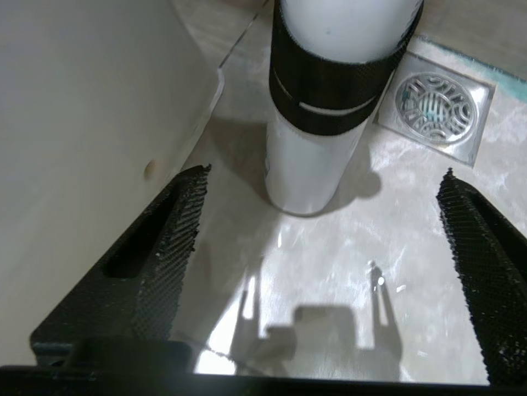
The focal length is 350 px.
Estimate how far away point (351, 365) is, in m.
0.271
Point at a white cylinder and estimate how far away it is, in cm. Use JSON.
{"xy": [308, 157], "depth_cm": 20.7}
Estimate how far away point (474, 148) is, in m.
0.354
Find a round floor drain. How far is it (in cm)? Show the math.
Pixel: (435, 102)
Edges: (398, 89), (471, 126)
Size in the image = √((471 − 398)² + (126 − 89)²) = 82 px
True size ≈ 8.5 cm
Depth = focal length × true size / size in the image = 350 × 8.5 / 82 = 36.3 cm
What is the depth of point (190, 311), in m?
0.277
